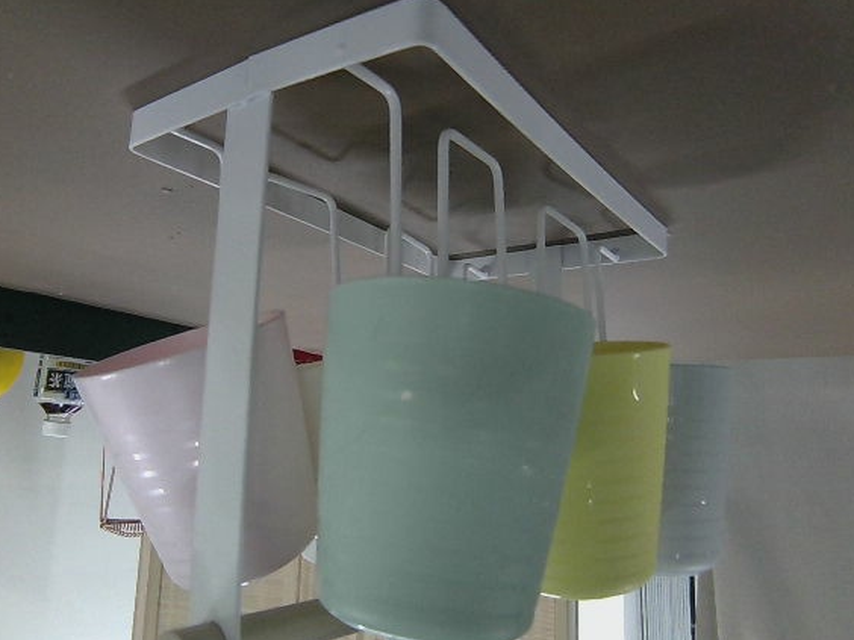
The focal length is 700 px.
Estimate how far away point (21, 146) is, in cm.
29.1
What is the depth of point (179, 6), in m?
0.194
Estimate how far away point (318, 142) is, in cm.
27.7
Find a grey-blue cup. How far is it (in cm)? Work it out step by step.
Pixel: (456, 377)
Edges: (321, 449), (563, 476)
Apparent span = sqrt((563 - 321)^2 + (476 - 449)^2) = 244 px
Real span ≈ 6.2 cm
Depth = focal length * real span / apparent span = 700 * 6.2 / 244 = 17.8 cm
